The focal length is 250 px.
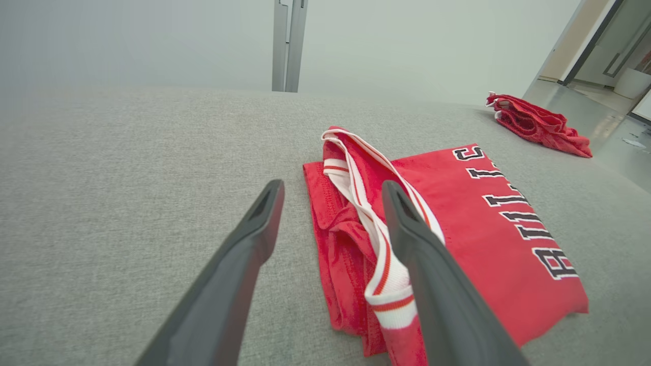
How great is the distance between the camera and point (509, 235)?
0.182 metres

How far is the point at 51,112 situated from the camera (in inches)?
10.45

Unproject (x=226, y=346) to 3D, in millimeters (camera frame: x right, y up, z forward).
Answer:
(-24, -42, 58)

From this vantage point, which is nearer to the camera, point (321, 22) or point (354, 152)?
point (354, 152)

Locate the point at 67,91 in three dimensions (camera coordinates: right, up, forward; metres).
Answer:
(-0.347, 0.112, 0.312)

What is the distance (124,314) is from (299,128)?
0.239 m

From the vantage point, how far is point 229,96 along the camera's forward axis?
0.362m

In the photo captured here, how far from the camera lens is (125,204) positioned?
7.30 inches

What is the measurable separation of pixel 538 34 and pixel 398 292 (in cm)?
115.8

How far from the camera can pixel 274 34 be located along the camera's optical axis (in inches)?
24.80

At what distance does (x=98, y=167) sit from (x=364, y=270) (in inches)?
9.43

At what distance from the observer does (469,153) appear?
0.863 feet

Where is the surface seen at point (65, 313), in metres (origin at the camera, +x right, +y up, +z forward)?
(-0.147, -0.078, 0.128)

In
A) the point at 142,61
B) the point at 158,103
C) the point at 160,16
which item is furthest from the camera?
the point at 142,61

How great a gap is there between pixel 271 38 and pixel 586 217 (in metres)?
0.704

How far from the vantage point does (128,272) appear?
0.494ft

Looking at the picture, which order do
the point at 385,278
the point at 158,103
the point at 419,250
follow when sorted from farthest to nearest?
1. the point at 158,103
2. the point at 385,278
3. the point at 419,250

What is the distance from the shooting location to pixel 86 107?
0.930ft

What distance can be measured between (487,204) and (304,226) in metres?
0.156

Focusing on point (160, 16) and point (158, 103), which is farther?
point (160, 16)

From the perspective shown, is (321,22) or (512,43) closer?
(321,22)

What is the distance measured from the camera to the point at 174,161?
0.749 feet

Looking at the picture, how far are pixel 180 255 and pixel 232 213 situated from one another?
0.151 feet
